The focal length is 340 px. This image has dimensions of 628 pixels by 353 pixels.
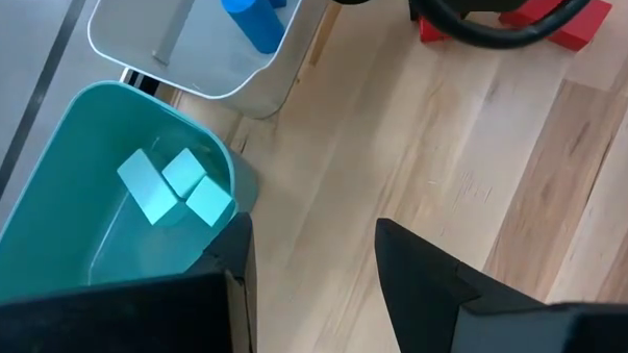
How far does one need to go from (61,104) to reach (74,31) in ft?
1.074

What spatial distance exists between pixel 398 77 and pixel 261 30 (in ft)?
0.367

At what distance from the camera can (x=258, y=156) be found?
28.5cm

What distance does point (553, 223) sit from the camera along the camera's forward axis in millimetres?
230

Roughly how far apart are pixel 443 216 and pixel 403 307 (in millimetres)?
182

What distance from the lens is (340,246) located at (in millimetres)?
261

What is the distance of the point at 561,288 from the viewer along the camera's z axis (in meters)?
0.225

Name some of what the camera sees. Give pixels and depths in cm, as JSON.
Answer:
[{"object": "blue block", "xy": [254, 11], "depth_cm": 23.9}, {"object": "white bin", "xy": [185, 58], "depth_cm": 30.7}, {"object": "teal bin", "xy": [54, 226], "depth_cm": 26.7}]

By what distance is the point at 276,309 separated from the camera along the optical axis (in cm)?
26.7

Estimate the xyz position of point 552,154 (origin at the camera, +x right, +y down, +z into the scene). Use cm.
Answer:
(16.7, -1.5, 23.4)

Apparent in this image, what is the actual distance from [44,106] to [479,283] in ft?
6.137

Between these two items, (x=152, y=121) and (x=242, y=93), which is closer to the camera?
(x=242, y=93)

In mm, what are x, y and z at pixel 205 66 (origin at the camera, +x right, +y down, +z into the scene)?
(-97, -99, 302)

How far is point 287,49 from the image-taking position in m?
0.243

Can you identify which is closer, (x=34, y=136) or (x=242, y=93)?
(x=242, y=93)

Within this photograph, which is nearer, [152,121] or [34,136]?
[152,121]

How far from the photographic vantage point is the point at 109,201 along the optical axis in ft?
0.983

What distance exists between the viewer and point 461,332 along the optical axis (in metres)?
0.056
